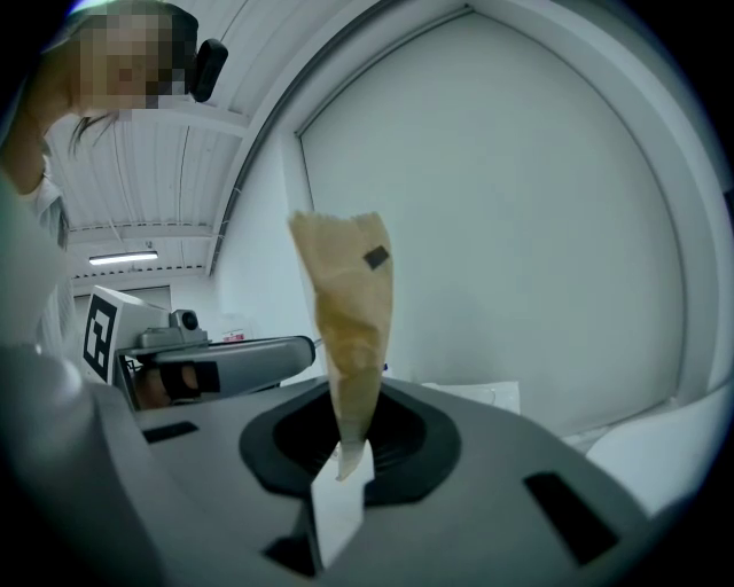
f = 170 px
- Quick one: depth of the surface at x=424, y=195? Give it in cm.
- approximately 61cm
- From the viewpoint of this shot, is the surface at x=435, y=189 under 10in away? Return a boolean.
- false
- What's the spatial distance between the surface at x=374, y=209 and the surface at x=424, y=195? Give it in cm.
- approximately 24cm
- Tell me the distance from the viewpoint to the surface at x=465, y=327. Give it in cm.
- approximately 56cm
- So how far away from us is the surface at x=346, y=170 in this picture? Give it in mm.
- approximately 855mm
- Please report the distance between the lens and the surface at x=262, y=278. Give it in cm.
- approximately 127cm
